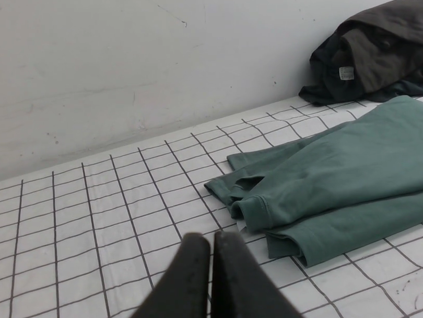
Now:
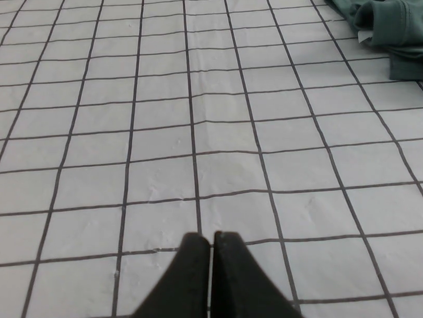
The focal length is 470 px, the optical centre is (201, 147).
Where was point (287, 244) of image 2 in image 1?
out of view
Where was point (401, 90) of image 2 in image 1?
[279, 267]
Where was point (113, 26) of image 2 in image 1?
[30, 258]
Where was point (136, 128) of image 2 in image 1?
out of view
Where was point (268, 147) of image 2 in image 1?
out of view
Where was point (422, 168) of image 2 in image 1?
out of view
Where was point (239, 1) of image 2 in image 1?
[139, 205]
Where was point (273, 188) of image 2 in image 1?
out of view
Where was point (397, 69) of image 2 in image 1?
[272, 250]
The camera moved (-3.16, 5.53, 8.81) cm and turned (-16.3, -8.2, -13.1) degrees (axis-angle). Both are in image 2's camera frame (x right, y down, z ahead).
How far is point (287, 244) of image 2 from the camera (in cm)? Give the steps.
Match in image 1: out of view, so can't triangulate
Depth ≈ 27.6 cm
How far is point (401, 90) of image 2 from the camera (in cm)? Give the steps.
Match in image 1: (279, 267)
Lens distortion: small
Without the rotation = (279, 267) rotated by (16.3, 8.2, 13.1) degrees = (332, 155)
Parallax in x = 332 - 401 = -69 px
Pixels from centre = 332 - 201 = 131 px
Depth = (focal length × move right - pixels from centre × move ahead) / parallax = (470 × (-3.16) - 131 × 8.81) / (-69) = (-1485.2 - 1154.11) / (-69) = -2639.31 / (-69) = 38.3 cm
